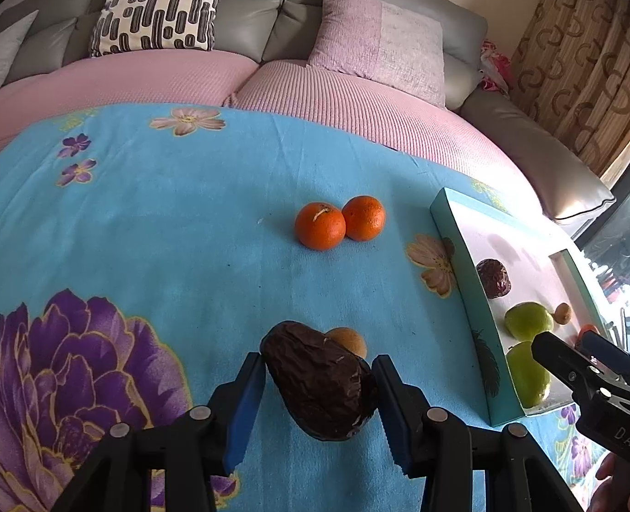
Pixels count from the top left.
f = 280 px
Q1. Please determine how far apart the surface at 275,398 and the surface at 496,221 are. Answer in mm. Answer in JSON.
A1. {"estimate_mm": 322}

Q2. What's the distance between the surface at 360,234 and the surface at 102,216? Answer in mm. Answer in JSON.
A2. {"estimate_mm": 197}

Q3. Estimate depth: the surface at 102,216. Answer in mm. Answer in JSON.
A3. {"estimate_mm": 164}

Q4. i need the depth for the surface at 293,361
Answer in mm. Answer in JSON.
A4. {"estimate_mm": 102}

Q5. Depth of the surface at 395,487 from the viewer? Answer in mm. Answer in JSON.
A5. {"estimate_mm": 106}

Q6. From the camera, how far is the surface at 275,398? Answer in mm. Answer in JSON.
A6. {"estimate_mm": 126}

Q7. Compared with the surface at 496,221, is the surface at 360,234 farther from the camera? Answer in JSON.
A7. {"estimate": false}

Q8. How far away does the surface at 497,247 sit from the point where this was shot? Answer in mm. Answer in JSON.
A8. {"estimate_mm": 287}

